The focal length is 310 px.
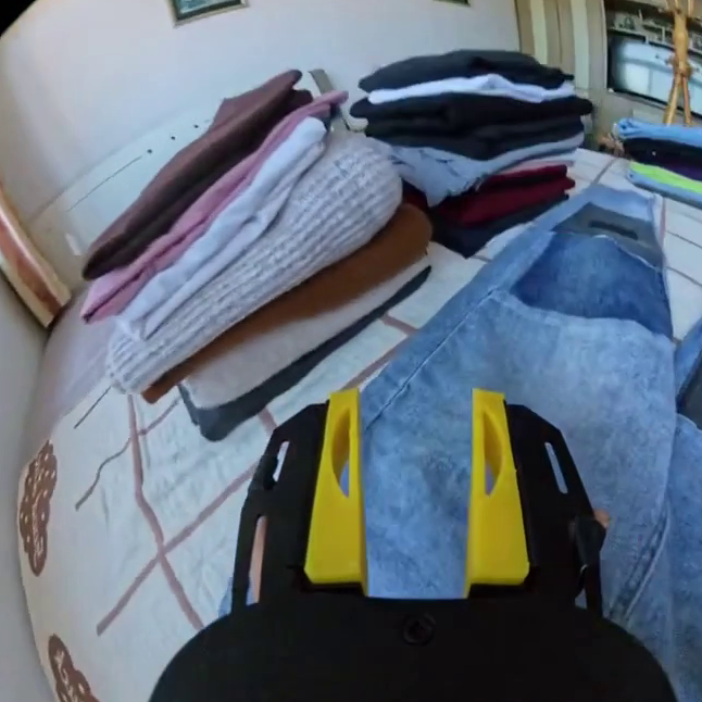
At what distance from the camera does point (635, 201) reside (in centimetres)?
59.3

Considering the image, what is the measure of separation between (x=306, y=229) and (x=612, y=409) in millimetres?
373

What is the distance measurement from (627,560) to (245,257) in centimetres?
44.8

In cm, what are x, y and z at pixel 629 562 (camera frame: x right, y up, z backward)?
(22.0, -16.5, -13.4)

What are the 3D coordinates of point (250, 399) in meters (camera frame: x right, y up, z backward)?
(-0.135, -0.061, -0.395)

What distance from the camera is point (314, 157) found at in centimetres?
30.4

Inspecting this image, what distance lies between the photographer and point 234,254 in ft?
0.959

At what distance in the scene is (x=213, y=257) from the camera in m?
0.283

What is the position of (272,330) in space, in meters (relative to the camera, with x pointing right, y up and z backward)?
(-0.093, 0.025, -0.359)

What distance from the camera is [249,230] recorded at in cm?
29.6

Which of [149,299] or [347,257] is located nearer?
[149,299]

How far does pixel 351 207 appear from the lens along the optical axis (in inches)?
13.07

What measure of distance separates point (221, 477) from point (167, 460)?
122 millimetres

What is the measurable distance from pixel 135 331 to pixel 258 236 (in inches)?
5.94

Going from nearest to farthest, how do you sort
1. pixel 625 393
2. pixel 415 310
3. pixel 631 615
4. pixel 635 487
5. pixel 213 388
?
pixel 631 615 < pixel 635 487 < pixel 625 393 < pixel 213 388 < pixel 415 310

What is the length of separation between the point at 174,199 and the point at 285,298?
0.160 meters

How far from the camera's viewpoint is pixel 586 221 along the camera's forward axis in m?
0.528

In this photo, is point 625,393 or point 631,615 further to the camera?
point 625,393

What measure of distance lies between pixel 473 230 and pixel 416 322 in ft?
0.836

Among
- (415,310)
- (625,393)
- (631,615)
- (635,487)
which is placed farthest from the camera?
(415,310)

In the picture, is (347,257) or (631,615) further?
(347,257)

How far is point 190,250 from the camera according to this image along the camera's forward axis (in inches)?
10.49

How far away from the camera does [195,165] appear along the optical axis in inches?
9.91
